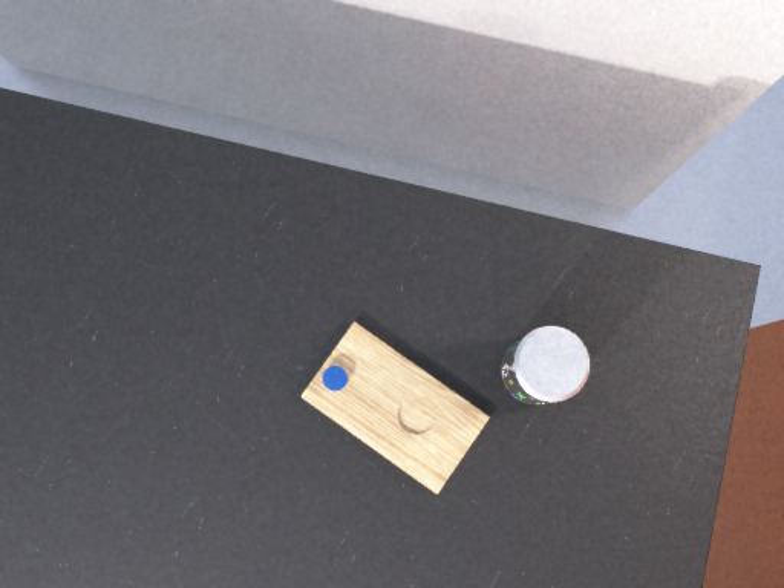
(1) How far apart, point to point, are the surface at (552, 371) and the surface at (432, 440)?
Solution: approximately 16.5cm
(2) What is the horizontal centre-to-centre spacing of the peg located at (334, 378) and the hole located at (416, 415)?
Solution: approximately 9.6cm
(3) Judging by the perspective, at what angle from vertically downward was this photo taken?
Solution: approximately 9°
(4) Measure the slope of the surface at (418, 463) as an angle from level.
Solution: approximately 0°
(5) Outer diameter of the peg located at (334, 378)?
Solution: approximately 2.7cm
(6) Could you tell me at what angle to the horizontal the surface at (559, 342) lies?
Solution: approximately 0°
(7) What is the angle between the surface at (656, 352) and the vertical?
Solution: approximately 90°
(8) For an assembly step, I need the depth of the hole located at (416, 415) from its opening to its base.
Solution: approximately 0.3cm
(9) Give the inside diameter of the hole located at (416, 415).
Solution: approximately 4.1cm
